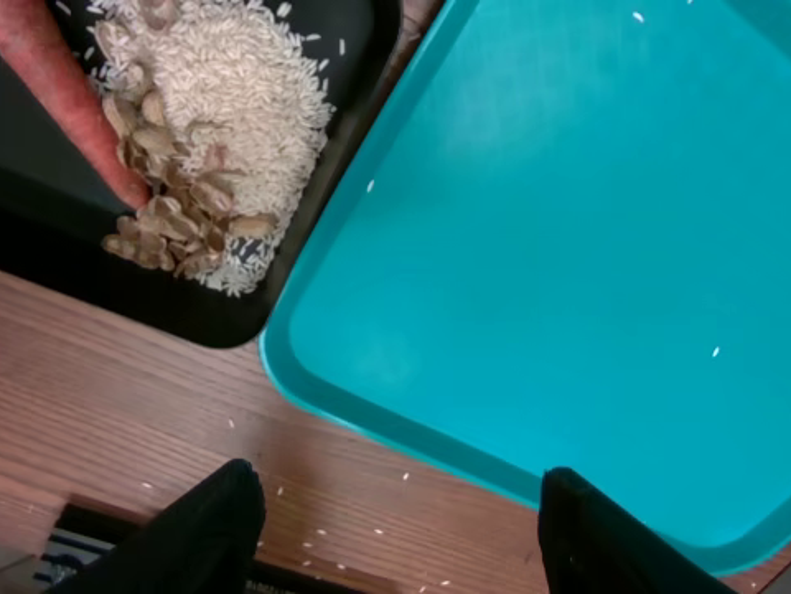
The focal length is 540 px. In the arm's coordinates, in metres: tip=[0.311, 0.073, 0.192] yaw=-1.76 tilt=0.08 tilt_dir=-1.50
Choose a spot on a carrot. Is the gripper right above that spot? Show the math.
Carrot: pixel (17, 35)
Spot straight below the gripper: (372, 202)
Offset right in the picture ≈ -0.139 m
Offset up in the picture ≈ 0.075 m
Picture right, in the arm's axes = (cos(yaw), sin(yaw)) = (cos(-1.76), sin(-1.76)) = (-0.188, -0.982)
Picture up, in the arm's axes = (-sin(yaw), cos(yaw)) = (0.982, -0.188)
Move = offset right × picture right + offset up × picture up = -0.139 × (-0.188, -0.982) + 0.075 × (0.982, -0.188) = (0.100, 0.122) m
New position = tip + move = (0.311, 0.073) + (0.100, 0.122) = (0.411, 0.195) m
Distance to move = √(0.100² + 0.122²) = 0.158 m
Lined up (within 0.02 m)? 0.158 ≥ 0.02, so no
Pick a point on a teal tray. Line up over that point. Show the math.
Teal tray: pixel (607, 289)
Spot straight below the gripper: (372, 202)
Offset right in the picture ≈ 0.132 m
Offset up in the picture ≈ -0.052 m
Picture right, in the arm's axes = (cos(yaw), sin(yaw)) = (cos(-1.76), sin(-1.76)) = (-0.188, -0.982)
Picture up, in the arm's axes = (-sin(yaw), cos(yaw)) = (0.982, -0.188)
Move = offset right × picture right + offset up × picture up = 0.132 × (-0.188, -0.982) + (-0.052) × (0.982, -0.188) = (-0.076, -0.120) m
New position = tip + move = (0.311, 0.073) + (-0.076, -0.120) = (0.235, -0.047) m
Distance to move = √((-0.076)² + (-0.120)²) = 0.142 m
Already lined up (within 0.02 m)? 0.142 ≥ 0.02, so no
